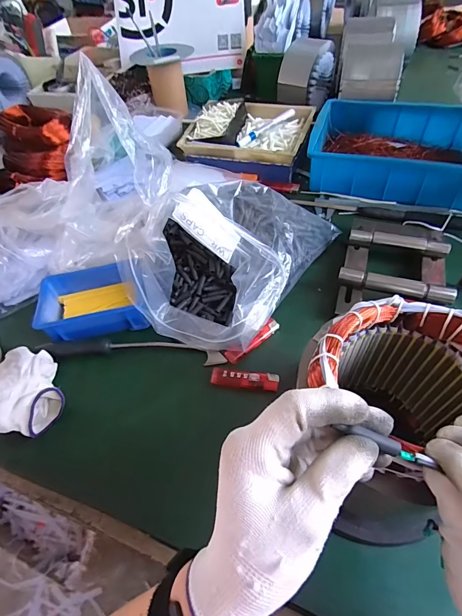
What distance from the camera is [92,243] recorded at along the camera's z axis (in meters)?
0.57

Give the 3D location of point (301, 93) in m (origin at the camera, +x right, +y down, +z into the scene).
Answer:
(0.157, -0.481, 0.776)

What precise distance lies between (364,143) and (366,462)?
26.05 inches

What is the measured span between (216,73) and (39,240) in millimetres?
675

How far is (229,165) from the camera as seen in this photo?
717 mm

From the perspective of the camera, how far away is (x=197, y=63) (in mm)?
937

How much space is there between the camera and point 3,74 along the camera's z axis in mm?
990

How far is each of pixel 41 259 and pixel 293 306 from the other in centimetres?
42.0

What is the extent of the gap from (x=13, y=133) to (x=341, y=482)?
3.448ft

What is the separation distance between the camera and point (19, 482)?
1.326ft

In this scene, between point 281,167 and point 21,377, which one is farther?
point 281,167

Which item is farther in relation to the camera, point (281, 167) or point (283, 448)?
point (281, 167)

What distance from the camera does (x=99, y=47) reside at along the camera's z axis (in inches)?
51.33

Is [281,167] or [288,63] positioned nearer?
[281,167]

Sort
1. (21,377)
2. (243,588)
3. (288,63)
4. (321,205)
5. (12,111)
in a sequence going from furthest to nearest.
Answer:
(12,111) > (288,63) > (321,205) > (21,377) > (243,588)

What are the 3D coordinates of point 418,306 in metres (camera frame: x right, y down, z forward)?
(0.150, -0.001, 0.277)

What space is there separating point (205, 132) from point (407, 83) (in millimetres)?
678

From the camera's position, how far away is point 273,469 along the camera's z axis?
17.3 centimetres

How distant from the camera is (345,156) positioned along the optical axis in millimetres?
603

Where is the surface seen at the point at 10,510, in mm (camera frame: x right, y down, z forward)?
(-603, 555, 947)

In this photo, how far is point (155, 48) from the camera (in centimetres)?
83.8

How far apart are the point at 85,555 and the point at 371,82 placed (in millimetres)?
1190

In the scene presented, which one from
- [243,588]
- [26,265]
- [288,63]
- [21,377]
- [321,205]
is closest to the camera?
[243,588]
